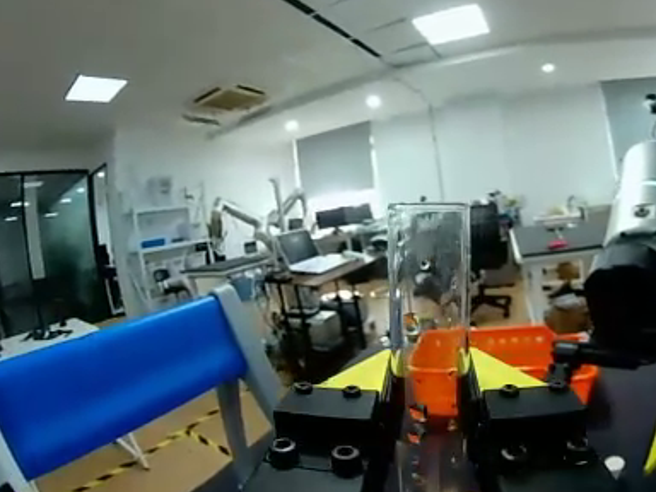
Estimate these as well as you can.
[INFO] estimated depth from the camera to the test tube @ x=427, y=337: 0.10 m
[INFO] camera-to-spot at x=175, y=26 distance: 2.24 m
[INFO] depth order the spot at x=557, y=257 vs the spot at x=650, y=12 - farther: The spot at x=650, y=12
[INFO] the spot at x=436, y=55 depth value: 3.32 m
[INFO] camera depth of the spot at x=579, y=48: 2.69 m
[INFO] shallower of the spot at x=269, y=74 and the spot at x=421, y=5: The spot at x=421, y=5
